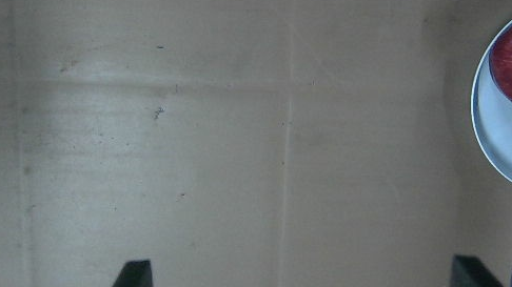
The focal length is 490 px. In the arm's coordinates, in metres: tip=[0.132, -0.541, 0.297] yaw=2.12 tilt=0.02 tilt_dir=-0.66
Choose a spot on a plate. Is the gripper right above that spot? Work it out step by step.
Plate: at (499, 122)
Where the gripper would land: (282, 123)
Error right in the image ~ 0.200 m
Error up in the image ~ -0.001 m
Image right, in the arm's axes = (cos(yaw), sin(yaw)) = (cos(2.12), sin(2.12)) = (-0.522, 0.853)
Image up, in the arm's axes = (-sin(yaw), cos(yaw)) = (-0.853, -0.522)
Move = error right * image right + error up * image up = 0.200 * (-0.522, 0.853) + (-0.001) * (-0.853, -0.522) = (-0.104, 0.171) m
New position = tip + move = (0.132, -0.541) + (-0.104, 0.171) = (0.028, -0.370) m
Length of the move = sqrt((-0.104)**2 + 0.171**2) = 0.200 m
Lined up (within 0.02 m)? 0.200 >= 0.02, so no
